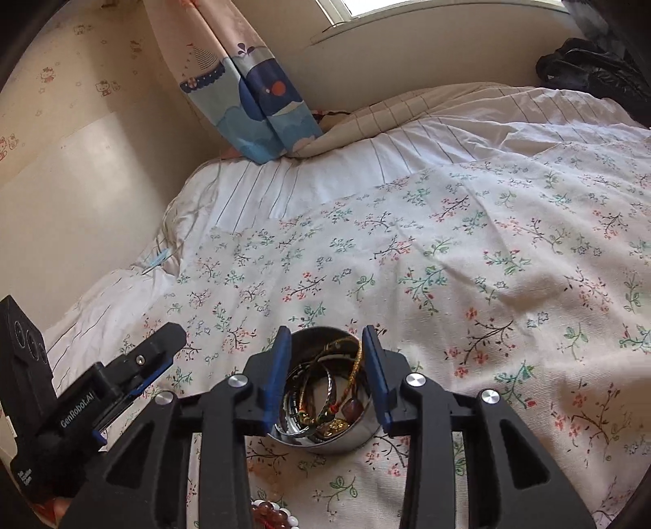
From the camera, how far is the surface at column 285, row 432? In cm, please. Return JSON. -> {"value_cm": 15.3}
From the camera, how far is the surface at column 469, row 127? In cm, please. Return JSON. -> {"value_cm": 42.7}
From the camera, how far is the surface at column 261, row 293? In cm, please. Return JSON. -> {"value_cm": 33.9}
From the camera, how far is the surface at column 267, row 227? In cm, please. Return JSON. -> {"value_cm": 52.1}
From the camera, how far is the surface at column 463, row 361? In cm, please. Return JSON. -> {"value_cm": 15.9}
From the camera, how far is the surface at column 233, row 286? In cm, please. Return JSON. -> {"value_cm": 40.8}
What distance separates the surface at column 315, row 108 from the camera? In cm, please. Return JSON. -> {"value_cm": 83.2}
